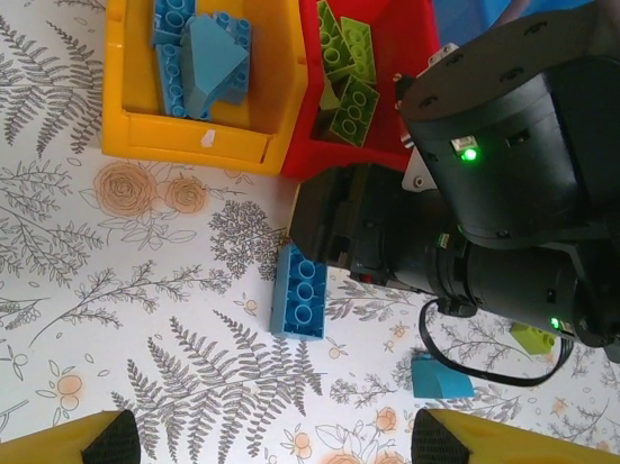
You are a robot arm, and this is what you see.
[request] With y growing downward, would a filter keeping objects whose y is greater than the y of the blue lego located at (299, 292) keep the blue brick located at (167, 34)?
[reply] no
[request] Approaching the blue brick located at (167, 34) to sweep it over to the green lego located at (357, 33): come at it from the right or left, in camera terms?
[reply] left
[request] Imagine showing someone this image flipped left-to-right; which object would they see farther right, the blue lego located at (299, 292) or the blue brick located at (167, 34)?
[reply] the blue brick
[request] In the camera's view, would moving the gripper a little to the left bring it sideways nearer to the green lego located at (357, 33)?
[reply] no
